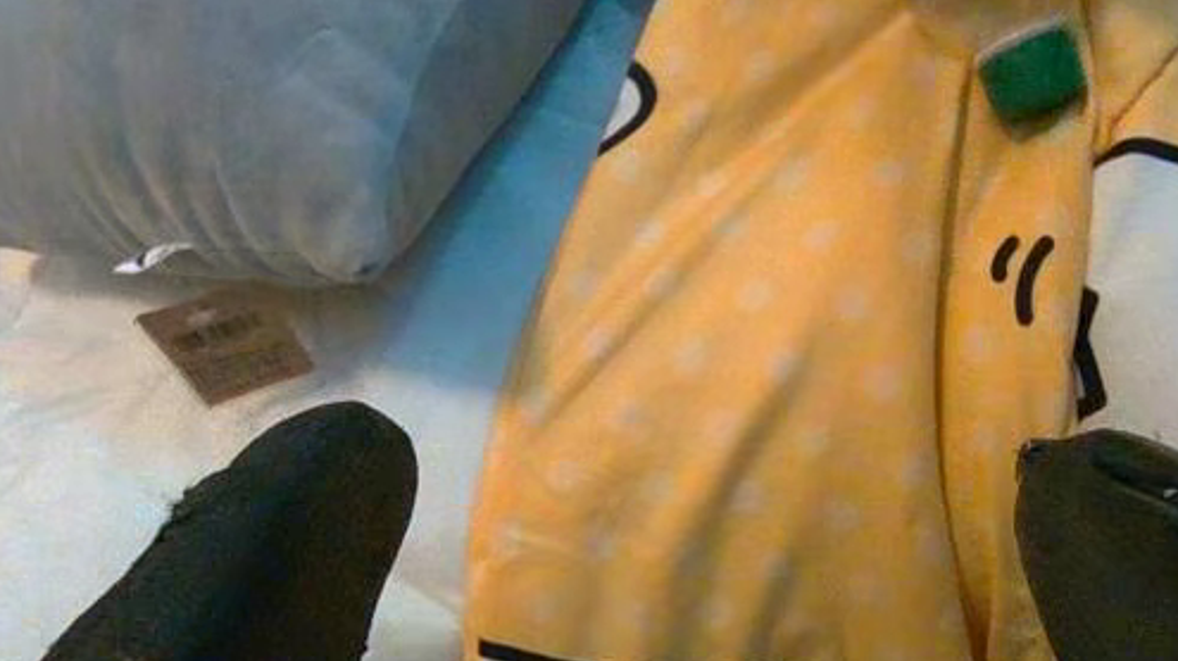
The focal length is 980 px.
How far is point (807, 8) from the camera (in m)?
0.332
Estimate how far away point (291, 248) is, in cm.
27.4
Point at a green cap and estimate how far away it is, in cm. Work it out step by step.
Location: (1034, 67)
Edges: (1017, 33), (1053, 121)
Apparent span = √((1053 - 1017)² + (121 - 33)²) = 95 px
Real span ≈ 2.9 cm
Distance = focal length · real span / apparent span = 980 · 2.9 / 95 = 29.9 cm
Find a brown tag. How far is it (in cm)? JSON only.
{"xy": [222, 345], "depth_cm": 34.4}
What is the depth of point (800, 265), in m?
0.289
